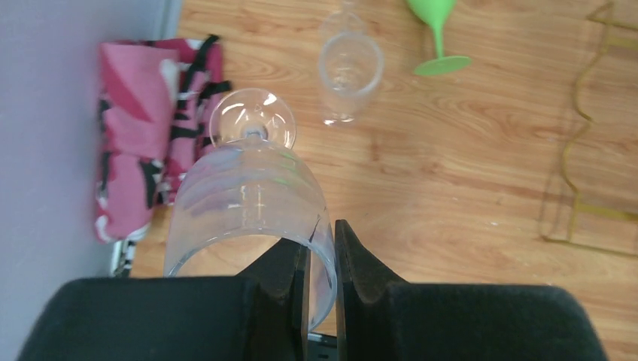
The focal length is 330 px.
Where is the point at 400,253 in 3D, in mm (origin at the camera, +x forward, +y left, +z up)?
(480, -112, -103)

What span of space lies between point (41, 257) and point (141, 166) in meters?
0.154

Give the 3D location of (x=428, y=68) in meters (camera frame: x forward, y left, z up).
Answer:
(0.437, -0.140, 0.157)

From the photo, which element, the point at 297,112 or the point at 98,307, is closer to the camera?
the point at 98,307

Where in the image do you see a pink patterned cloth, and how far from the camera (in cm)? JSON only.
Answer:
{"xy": [143, 150], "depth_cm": 39.7}

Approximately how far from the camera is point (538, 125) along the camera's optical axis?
48.0 cm

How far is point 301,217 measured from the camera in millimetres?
125

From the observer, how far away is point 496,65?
0.478 m

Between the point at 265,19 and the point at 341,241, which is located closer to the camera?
the point at 341,241

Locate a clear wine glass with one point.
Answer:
(248, 195)

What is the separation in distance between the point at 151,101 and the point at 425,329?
0.427 m

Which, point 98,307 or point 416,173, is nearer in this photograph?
point 98,307

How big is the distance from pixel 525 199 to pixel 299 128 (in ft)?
1.159

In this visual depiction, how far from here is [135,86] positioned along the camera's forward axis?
0.371 meters

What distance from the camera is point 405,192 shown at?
0.479m

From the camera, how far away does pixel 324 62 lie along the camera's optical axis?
0.305m

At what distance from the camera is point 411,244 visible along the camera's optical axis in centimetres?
48.0

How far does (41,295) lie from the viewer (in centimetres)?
39.2

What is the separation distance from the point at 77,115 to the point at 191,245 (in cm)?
38.8
